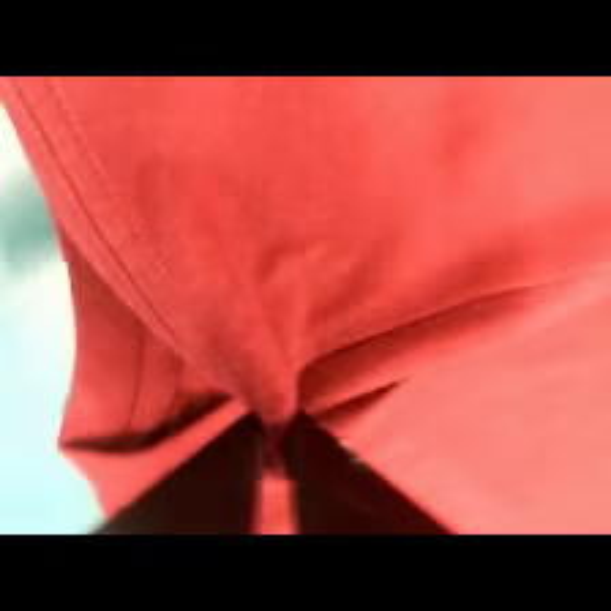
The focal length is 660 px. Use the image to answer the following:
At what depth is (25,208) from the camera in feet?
0.555

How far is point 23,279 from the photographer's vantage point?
0.582 feet

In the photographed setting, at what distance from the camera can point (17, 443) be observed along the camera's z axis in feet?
0.664

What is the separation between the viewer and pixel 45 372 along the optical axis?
0.193 meters

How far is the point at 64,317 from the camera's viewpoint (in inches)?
7.33

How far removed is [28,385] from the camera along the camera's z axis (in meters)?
0.194

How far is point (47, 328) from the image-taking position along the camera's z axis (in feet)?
0.612

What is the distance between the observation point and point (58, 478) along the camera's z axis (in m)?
0.212
